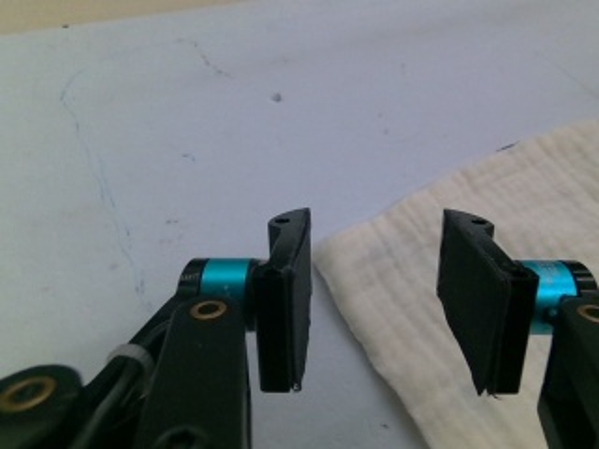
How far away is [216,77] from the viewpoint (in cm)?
22.0

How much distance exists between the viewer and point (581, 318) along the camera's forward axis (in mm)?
63

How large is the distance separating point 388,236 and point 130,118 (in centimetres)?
13.1

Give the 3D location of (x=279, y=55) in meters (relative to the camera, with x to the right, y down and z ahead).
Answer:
(-0.011, -0.098, 0.237)

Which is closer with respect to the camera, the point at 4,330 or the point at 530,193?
the point at 4,330

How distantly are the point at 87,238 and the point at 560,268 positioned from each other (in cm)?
15.5

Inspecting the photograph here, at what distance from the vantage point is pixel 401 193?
184 mm

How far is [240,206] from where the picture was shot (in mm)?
173

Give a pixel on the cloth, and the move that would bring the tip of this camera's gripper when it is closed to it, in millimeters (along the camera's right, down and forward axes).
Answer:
[540,244], offset (88, 1, 62)

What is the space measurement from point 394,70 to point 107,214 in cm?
17.4

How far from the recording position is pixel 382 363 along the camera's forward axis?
0.139m

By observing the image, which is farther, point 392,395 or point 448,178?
point 448,178

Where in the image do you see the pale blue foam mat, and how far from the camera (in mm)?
[173,120], 199 mm

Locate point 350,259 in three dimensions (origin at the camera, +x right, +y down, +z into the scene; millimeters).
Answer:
(21, 14, 162)

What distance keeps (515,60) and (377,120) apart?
4.99 inches

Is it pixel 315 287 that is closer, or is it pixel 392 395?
pixel 392 395

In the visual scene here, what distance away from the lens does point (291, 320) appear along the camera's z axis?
74mm

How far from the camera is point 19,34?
22.6cm

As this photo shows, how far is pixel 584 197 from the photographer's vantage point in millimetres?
193
